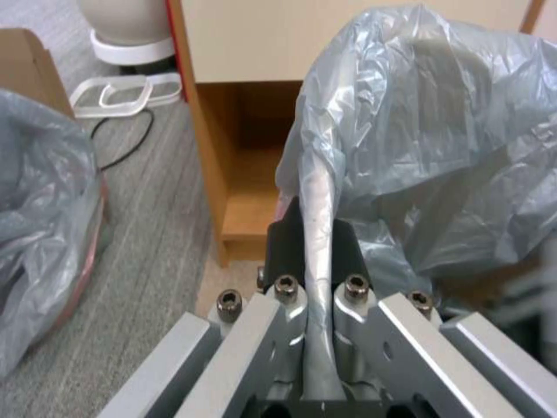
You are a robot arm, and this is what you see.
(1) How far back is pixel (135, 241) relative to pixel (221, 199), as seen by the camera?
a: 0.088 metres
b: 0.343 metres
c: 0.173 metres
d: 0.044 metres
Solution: a
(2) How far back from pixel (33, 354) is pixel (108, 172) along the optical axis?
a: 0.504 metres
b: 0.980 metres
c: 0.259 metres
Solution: c
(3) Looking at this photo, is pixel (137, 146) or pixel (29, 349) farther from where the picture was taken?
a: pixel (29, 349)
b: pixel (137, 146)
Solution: b
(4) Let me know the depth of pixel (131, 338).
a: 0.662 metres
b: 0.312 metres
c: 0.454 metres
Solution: c
